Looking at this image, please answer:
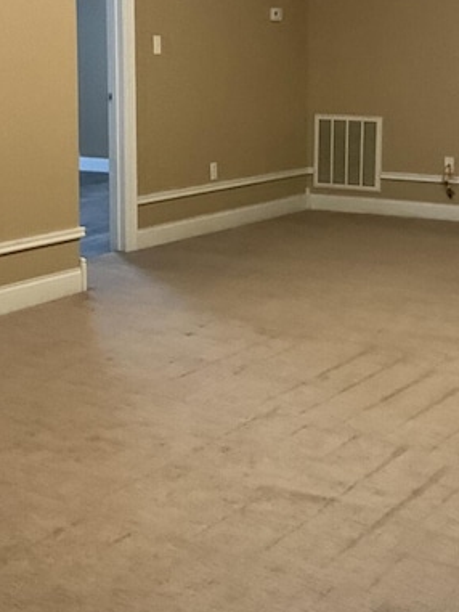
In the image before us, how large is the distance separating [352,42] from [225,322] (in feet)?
12.0

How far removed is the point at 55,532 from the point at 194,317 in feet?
6.76

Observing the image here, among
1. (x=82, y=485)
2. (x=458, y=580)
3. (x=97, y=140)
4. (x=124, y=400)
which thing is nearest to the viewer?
(x=458, y=580)

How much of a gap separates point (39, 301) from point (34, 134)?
796 mm

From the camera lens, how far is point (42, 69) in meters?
4.92

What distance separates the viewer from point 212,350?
4198 millimetres

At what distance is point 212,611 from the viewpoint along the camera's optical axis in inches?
93.0

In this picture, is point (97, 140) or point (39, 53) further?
point (97, 140)

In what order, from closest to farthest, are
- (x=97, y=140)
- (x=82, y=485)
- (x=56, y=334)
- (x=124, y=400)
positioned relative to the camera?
(x=82, y=485) < (x=124, y=400) < (x=56, y=334) < (x=97, y=140)

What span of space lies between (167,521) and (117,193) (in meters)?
3.67

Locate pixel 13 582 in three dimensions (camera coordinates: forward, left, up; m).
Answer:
(2.51, 0.49, -0.63)

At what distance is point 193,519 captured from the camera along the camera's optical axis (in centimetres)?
278

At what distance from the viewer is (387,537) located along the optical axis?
105 inches

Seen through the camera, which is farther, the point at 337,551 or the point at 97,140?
the point at 97,140

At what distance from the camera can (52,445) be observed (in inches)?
129

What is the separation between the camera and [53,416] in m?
3.53

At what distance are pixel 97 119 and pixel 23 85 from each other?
4.93 m

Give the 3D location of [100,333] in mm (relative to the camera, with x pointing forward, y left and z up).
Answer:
(4499, 547, -109)

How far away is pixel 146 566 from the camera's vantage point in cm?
256

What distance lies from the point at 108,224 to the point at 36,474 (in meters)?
4.07

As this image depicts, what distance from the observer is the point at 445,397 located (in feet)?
12.0

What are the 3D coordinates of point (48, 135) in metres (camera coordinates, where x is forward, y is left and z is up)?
(5.01, 0.87, 0.82)
